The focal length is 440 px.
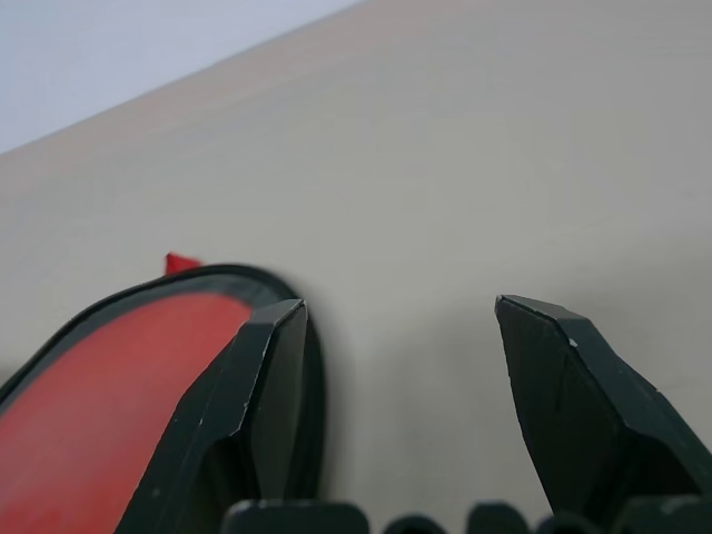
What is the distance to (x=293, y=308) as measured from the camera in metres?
0.090

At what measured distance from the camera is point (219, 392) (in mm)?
66

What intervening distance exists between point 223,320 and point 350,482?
9.6cm

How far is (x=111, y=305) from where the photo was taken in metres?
0.247

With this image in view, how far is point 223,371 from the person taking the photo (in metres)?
0.069

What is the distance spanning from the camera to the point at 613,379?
0.065m

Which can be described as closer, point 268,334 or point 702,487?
point 702,487

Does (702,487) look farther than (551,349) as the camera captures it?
No

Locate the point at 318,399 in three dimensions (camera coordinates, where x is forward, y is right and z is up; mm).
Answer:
(164, -12, -50)

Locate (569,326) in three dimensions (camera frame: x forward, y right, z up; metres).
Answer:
(0.075, 0.038, -0.010)

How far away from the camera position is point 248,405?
0.207 ft

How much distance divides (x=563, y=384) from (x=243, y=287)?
169 millimetres

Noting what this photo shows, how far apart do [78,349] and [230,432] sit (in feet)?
0.728

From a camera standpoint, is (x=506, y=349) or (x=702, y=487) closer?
(x=702, y=487)

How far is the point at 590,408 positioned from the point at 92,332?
0.824 feet

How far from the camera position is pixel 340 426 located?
0.515 ft

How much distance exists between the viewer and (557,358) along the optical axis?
2.88 inches

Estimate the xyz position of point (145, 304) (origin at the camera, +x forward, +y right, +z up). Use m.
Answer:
(0.231, -0.109, -0.020)

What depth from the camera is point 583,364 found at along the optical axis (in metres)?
0.068

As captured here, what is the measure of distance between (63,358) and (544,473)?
0.250 metres

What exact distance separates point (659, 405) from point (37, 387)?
0.896ft
